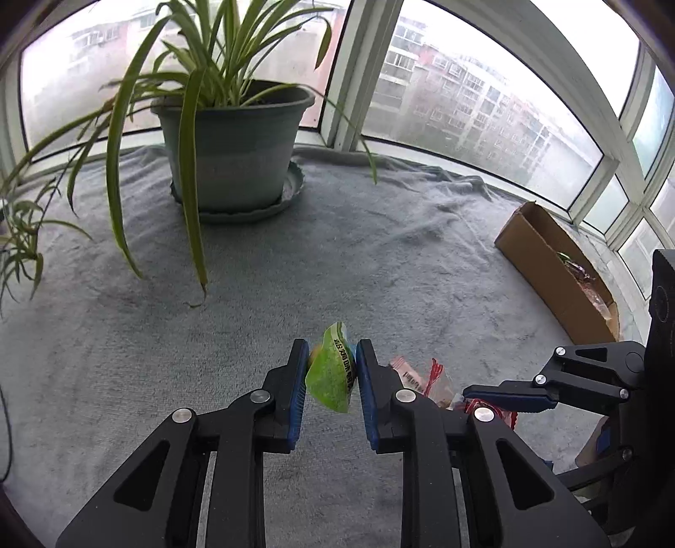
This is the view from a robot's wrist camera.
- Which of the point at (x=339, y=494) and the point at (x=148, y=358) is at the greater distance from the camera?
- The point at (x=148, y=358).
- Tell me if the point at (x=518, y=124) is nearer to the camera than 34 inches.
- Yes.
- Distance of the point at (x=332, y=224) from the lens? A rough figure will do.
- 10 inches.
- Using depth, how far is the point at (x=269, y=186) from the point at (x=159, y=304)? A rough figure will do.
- 6 inches.
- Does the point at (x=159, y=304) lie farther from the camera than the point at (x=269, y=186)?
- No.
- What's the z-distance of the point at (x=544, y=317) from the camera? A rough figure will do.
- 10 inches.
